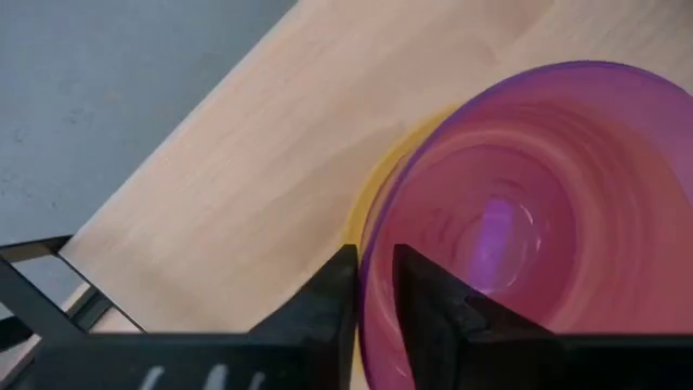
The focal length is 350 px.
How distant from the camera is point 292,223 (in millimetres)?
154

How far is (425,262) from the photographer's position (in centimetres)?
8.8

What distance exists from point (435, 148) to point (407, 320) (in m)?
0.07

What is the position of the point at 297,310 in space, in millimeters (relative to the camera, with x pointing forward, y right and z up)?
(64, -10, -20)

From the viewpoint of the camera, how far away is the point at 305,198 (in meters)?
0.15

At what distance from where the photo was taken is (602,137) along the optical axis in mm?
119

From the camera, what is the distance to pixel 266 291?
0.15m

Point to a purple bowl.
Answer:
(520, 206)

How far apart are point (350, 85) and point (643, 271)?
131mm

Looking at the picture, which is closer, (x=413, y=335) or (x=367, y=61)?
(x=413, y=335)

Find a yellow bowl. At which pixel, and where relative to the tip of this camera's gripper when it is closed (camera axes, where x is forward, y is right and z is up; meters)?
(363, 211), offset (0.045, -0.004, 0.013)

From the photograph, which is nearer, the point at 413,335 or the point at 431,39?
the point at 413,335

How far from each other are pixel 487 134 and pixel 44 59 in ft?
3.69

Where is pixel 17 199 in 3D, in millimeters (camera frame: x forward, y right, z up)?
(853, -815, -3)

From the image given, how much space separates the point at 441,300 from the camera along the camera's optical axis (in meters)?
0.07

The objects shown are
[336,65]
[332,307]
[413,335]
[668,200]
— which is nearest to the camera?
[332,307]

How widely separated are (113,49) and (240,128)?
0.94 meters

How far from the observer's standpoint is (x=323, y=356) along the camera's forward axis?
0.04m

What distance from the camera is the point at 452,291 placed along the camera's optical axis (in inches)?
2.81
